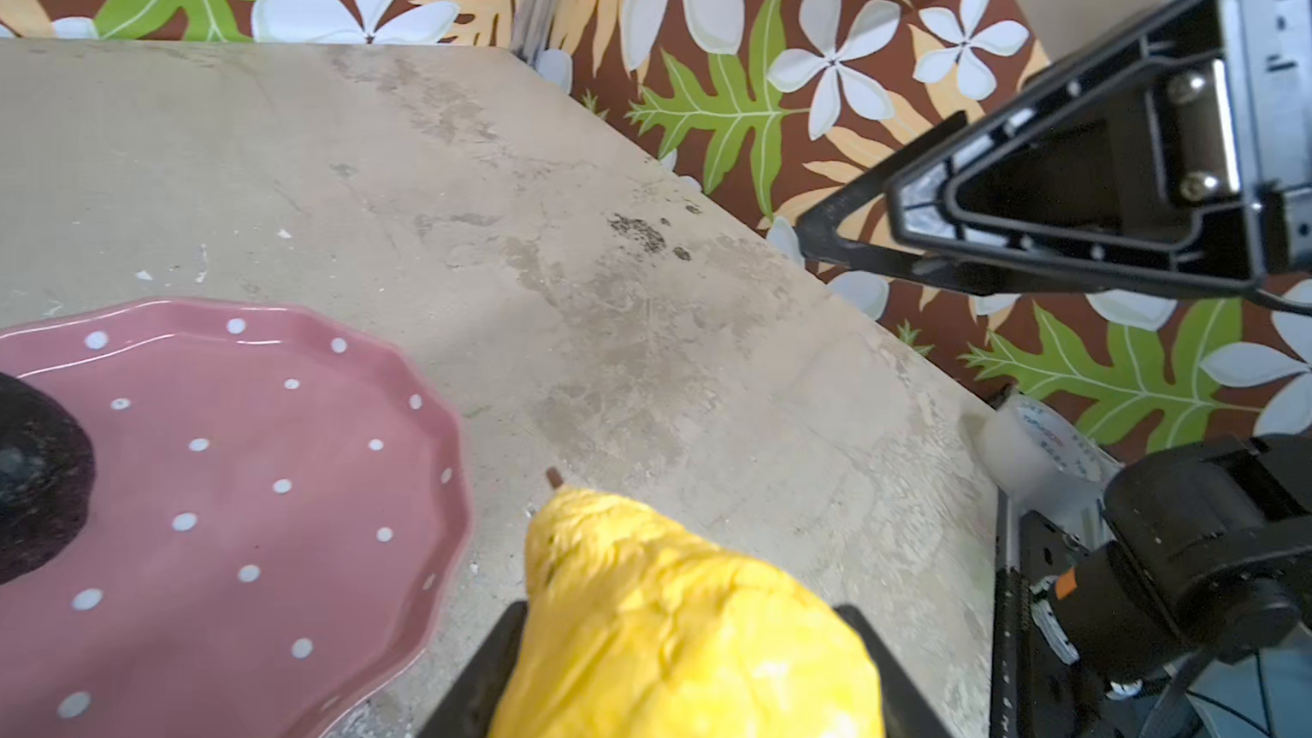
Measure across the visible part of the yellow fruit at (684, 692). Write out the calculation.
True span ≈ 4.3 cm
Edge pixels: (518, 658), (884, 734)
Span in pixels = √((884 - 518)² + (734 - 658)²) = 374 px
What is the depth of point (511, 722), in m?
0.064
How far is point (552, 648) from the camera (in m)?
0.069
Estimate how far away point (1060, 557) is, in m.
0.430
